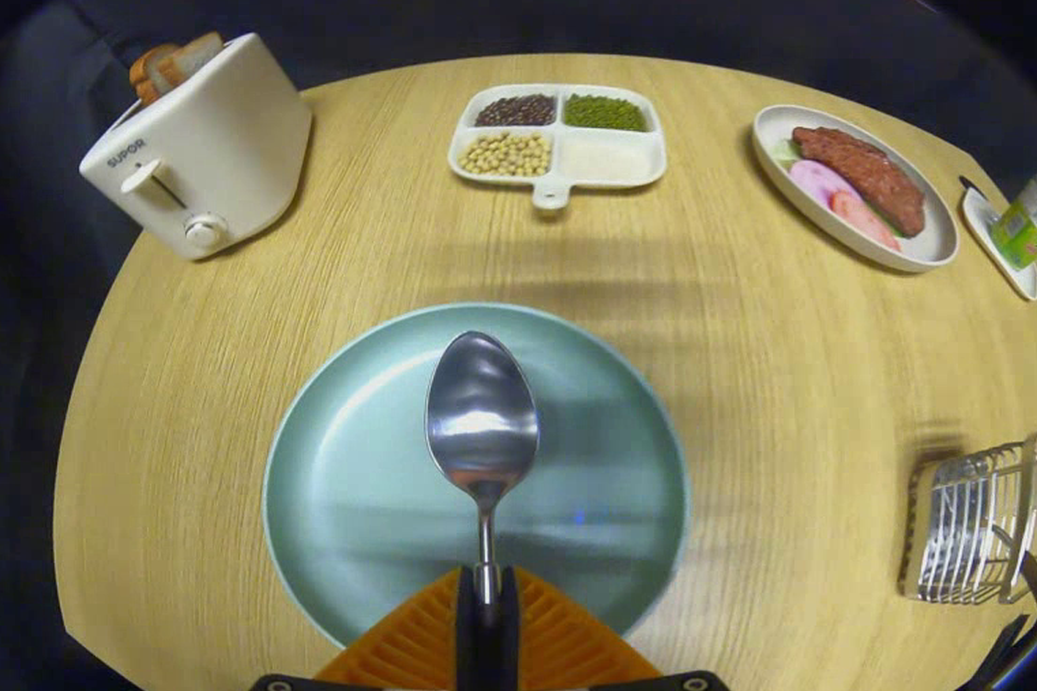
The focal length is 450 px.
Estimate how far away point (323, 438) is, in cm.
23.9
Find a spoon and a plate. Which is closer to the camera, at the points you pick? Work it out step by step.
Spoon: at (481, 413), depth ≈ 16.0 cm
Plate: at (372, 522), depth ≈ 22.7 cm
Compare the depths: 16.0 < 22.7
Closer to the camera: spoon
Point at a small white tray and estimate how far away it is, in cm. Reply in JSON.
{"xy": [583, 145], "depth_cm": 29.2}
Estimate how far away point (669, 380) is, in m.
0.236
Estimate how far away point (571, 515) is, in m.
0.212
